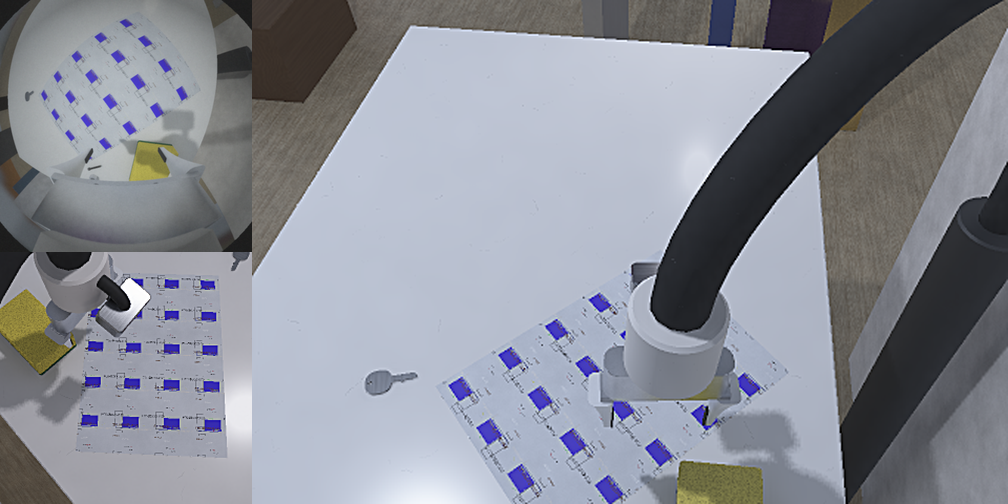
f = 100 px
Q1. Depth reading at the nut located at (93, 176) in centimeters? Just the number.
A1. 21.2

Q2. depth of the bolt located at (93, 168) relative to the sponge located at (149, 161), how much more
In centimeters, please. Just the number.
A2. 5.2

Q3. the point at (165, 118) further from lens than the point at (92, 155)
A3. No.

Q4. If I'm looking through this camera, how far away is the point at (182, 138) in centimeters? Just the number.
A4. 17.7

Q5. depth from camera for the key located at (27, 95)
In centimeters, please. Just the number.
A5. 16.3

Q6. distance from camera to the point at (81, 100) in centimeters? Just the number.
A6. 16.6

Q7. How far into the scene is the point at (83, 132), counting from the camera in centimeters? Just the number.
A7. 18.5

